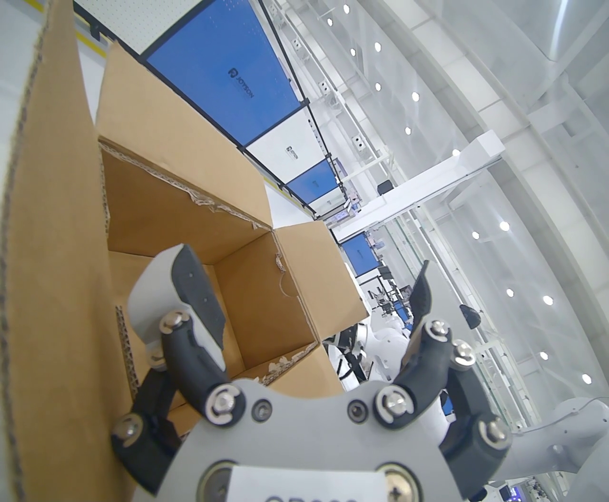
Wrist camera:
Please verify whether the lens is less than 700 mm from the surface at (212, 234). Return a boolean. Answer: True
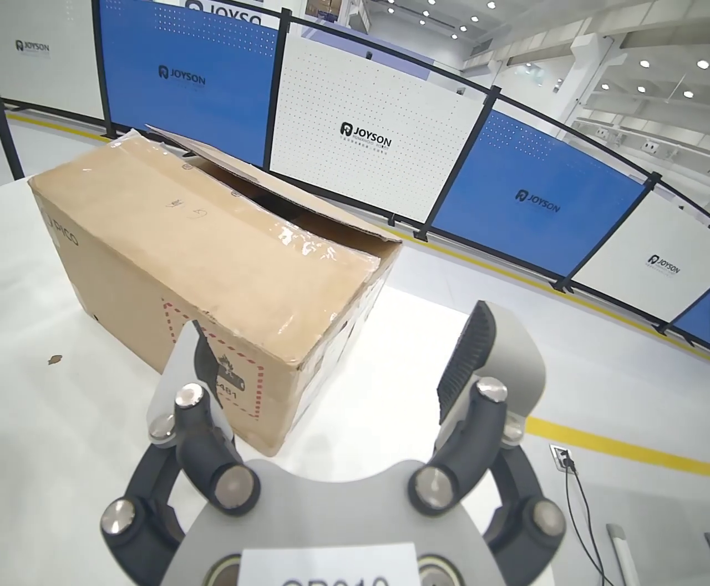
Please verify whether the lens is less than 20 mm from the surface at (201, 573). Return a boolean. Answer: False
